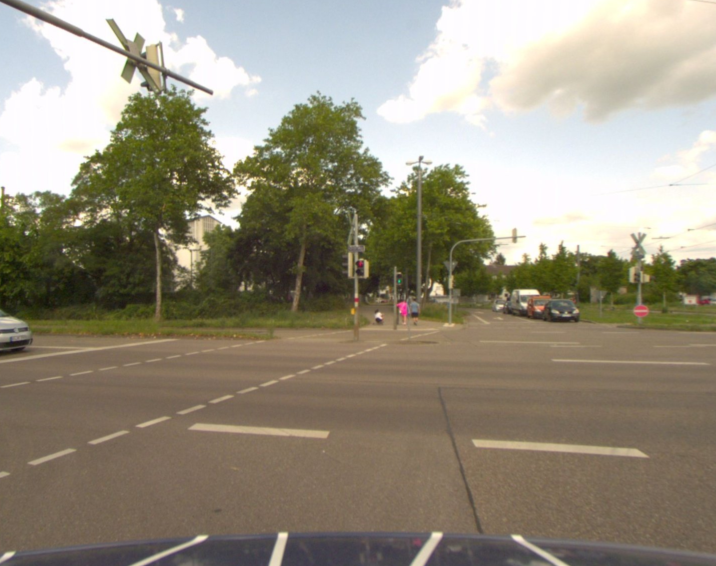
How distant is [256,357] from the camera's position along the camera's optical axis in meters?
12.0

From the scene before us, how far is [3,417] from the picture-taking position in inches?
224

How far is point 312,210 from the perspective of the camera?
25.0 m

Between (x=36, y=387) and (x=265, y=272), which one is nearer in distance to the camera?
(x=36, y=387)

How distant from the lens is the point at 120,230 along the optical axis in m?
29.3

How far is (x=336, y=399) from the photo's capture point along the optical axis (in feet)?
24.0

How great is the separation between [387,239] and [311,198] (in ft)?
50.7

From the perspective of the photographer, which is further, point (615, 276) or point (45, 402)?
point (615, 276)

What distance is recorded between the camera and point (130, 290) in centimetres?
2949

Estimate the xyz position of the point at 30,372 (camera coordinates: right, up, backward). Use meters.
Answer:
(-7.41, -2.00, -9.13)

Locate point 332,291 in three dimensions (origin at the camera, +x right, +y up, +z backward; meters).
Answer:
(-2.69, -0.78, -42.22)

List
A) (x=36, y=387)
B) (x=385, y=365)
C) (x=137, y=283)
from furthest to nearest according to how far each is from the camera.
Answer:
(x=137, y=283)
(x=385, y=365)
(x=36, y=387)

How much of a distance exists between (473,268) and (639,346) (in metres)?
56.4

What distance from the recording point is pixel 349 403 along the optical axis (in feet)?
23.3

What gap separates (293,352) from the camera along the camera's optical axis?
13.2 m

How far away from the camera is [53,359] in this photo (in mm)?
11028

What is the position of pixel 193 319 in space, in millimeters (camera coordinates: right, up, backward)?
(-11726, -2489, -30501)

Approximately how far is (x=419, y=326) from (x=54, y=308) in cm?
2829

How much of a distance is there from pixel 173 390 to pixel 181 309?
24.5 metres

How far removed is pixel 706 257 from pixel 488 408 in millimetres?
96477

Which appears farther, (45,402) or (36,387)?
(36,387)

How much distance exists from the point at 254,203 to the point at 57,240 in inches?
522

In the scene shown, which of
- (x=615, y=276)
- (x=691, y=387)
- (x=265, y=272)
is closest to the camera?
(x=691, y=387)
